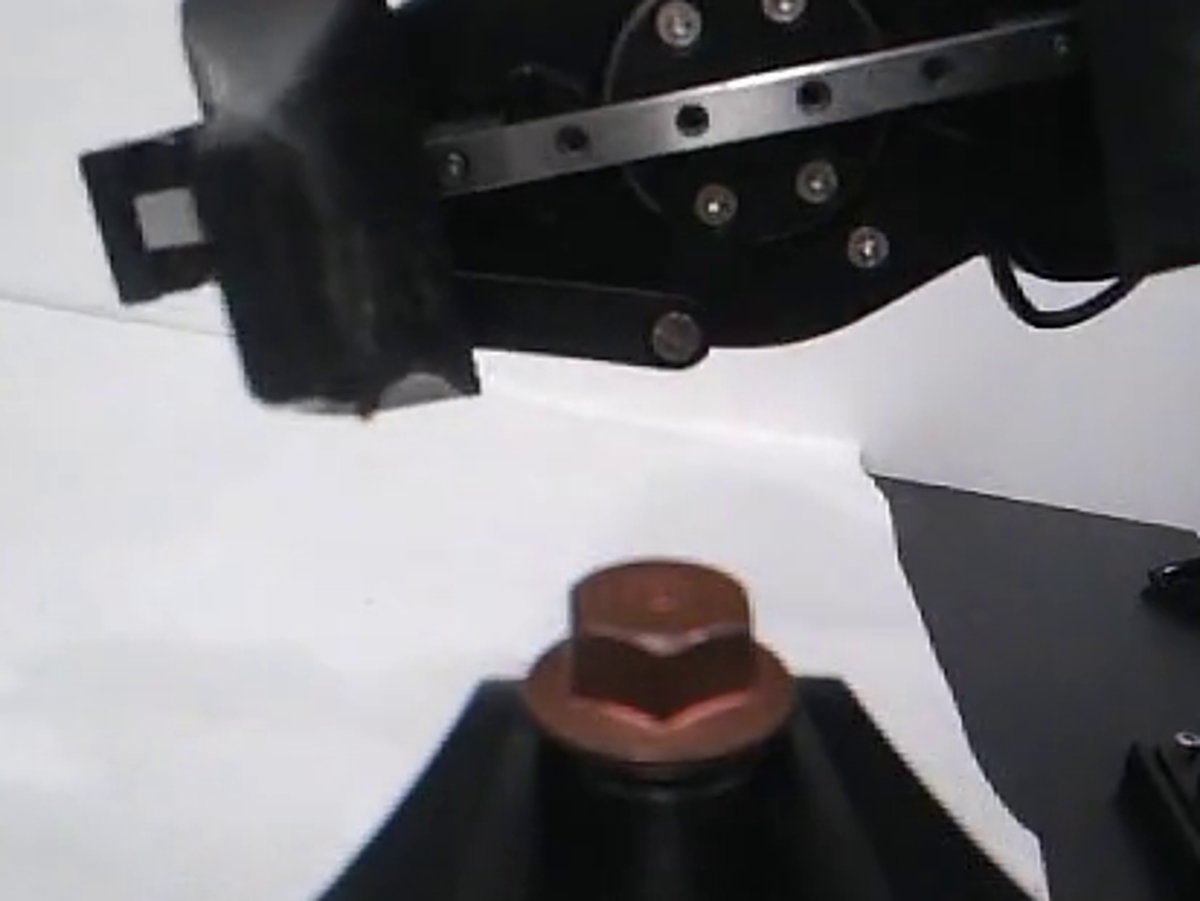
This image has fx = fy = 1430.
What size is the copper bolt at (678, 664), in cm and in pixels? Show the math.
Real span ≈ 1.9 cm
Opposite edges: (538, 664), (780, 664)
Span in the image = 780 − 538 = 242 px
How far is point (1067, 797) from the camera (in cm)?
47.0
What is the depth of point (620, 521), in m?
0.629
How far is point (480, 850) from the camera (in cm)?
8.7
